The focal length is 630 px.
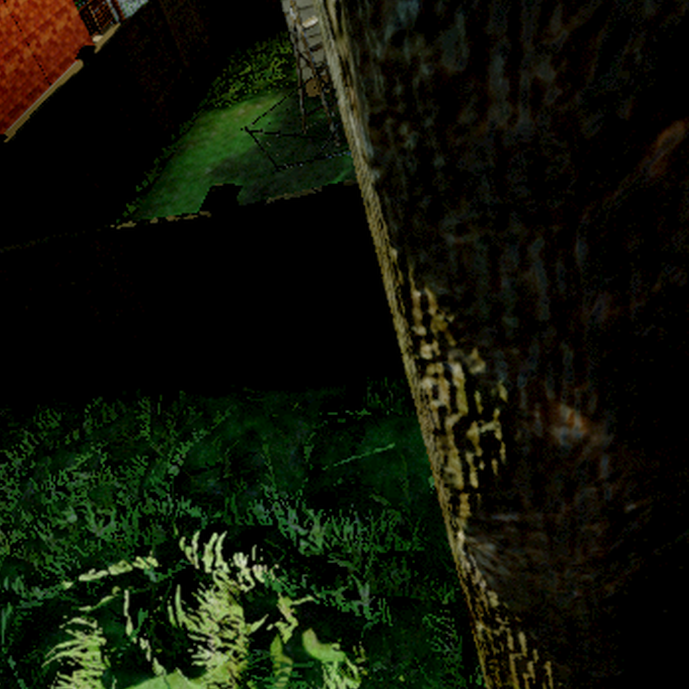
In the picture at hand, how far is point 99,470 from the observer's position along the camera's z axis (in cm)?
712

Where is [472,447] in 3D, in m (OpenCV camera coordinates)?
(0.34, 0.29, 1.71)

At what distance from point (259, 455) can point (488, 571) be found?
196 inches

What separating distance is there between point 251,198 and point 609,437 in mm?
10507

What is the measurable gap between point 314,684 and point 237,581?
3.76 feet

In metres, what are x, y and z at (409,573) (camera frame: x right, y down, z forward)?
(0.56, 2.02, 5.36)

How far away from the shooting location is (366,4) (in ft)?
3.75

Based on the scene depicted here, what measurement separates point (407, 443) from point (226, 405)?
234 cm

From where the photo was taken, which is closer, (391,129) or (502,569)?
(391,129)

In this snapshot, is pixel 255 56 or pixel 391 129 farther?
pixel 255 56

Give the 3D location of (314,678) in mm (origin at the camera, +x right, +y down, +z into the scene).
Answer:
(-241, 2738, 4834)

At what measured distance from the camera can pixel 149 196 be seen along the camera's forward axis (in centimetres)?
1269

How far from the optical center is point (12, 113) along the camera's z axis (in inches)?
650

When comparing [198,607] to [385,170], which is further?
[198,607]

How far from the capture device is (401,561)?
5359mm

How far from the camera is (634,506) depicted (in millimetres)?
1658

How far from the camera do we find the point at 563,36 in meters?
1.03

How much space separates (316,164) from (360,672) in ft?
29.9

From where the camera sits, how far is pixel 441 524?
5697 mm

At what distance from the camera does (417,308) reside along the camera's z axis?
1515 mm

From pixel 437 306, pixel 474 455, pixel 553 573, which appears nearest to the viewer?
pixel 437 306

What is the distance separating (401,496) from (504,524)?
4.28 metres

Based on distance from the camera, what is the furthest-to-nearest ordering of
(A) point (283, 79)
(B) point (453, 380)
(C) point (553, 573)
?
1. (A) point (283, 79)
2. (C) point (553, 573)
3. (B) point (453, 380)
